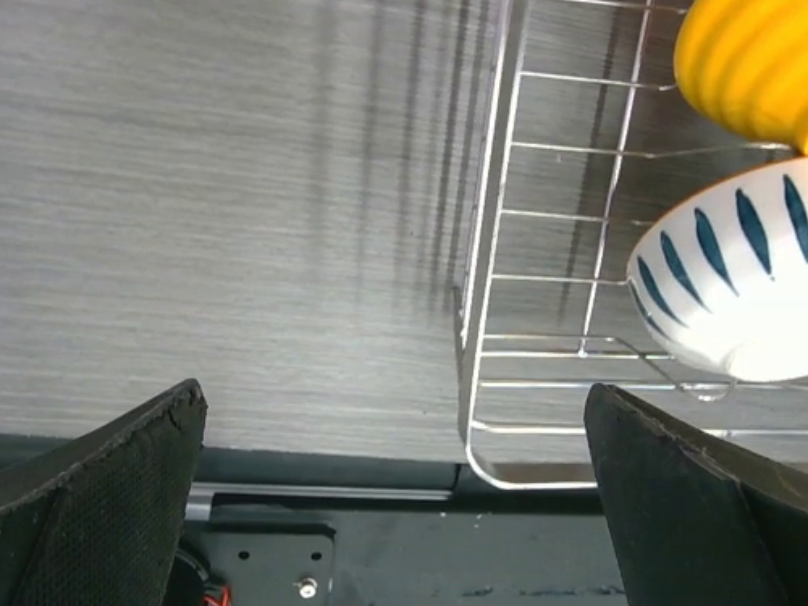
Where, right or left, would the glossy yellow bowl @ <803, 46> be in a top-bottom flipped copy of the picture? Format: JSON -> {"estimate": "right"}
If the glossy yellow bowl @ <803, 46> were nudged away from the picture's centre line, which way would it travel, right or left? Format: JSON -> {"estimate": "right"}
